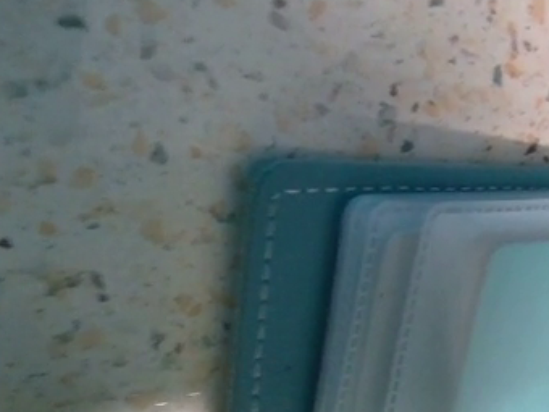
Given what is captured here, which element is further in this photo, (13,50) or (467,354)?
(467,354)

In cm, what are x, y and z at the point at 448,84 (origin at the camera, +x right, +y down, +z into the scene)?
(2.6, -1.8, 9.4)

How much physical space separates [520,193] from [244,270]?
0.047 meters

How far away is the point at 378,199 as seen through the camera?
85 mm

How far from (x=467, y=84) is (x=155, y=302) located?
2.20 inches

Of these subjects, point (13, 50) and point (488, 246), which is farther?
point (488, 246)

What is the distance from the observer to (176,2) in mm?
75

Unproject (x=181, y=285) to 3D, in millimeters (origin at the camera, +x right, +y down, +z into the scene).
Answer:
(-12, 11, 85)

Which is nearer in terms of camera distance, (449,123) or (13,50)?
(13,50)

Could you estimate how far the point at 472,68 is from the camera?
0.311 feet

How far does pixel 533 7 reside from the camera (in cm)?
9.6

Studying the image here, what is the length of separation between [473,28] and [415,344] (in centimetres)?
4.7

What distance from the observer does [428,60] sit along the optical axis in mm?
91

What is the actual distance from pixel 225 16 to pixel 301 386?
0.169ft

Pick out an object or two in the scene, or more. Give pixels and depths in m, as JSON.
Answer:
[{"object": "credit cards", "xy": [522, 385], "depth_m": 0.103}]

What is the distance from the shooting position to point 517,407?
105 millimetres

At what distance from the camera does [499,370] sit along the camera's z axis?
0.099 metres

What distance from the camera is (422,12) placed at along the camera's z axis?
0.290ft
